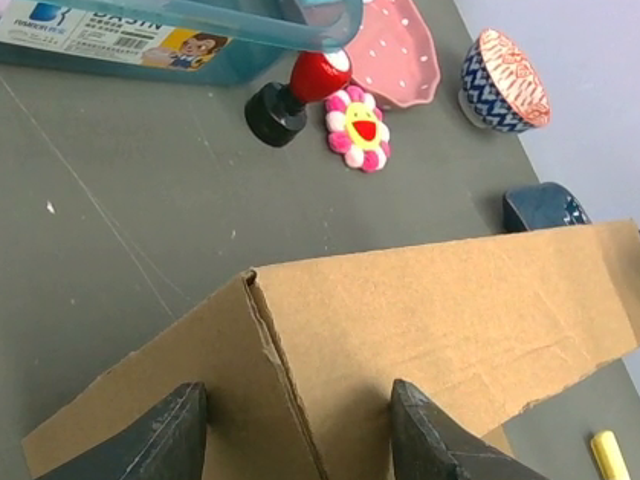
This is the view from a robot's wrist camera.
From the camera's perspective, should a hand pushing the pink flower toy sideways toward the gripper start on its right or left side?
Right.
From the camera's view, which way, left or right, would the gripper need to slide to meet the pink flower toy?
Right.
In photo terms, if a rope tied to the paper box at pixel (492, 323) is pulled rightwards, does the paper box at pixel (492, 323) move away from the centre or toward the centre?
Away from the centre.
Of left or right, which half of the picture contains the part of the paper box at pixel (492, 323)?
Right.
